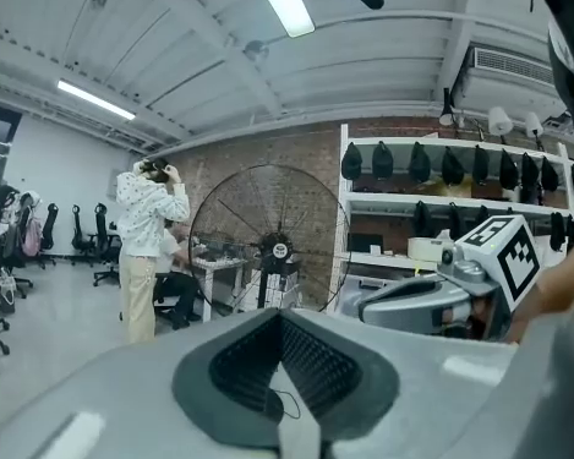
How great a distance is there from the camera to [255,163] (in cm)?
233.3

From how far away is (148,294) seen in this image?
3.319ft

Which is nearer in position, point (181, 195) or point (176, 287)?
point (181, 195)

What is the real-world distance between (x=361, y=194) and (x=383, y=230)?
0.692m

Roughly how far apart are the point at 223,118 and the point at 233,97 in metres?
0.587

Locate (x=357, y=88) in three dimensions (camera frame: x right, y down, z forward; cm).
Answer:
(86.0, -164.7, 175.6)

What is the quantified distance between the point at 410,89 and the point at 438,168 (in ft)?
3.670

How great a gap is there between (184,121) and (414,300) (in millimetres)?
3767

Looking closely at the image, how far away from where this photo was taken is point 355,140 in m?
1.229

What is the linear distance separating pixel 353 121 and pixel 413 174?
1.200m

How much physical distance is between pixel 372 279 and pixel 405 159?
3.395 feet

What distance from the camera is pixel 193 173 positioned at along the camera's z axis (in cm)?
281.6

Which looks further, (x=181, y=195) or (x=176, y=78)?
(x=176, y=78)

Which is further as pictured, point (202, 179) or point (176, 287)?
point (202, 179)

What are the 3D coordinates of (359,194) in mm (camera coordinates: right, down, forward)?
(494, -238, 1198)

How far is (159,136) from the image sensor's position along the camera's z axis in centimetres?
303.4

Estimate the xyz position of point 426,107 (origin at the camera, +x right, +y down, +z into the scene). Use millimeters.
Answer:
(1481, -1248, 1430)

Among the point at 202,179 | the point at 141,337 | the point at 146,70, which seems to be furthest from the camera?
the point at 202,179

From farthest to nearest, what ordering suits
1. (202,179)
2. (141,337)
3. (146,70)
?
1. (202,179)
2. (146,70)
3. (141,337)

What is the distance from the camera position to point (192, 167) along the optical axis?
9.338ft

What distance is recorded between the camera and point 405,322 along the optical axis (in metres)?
0.142

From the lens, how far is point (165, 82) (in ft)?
5.542

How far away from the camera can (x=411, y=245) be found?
3.699 ft
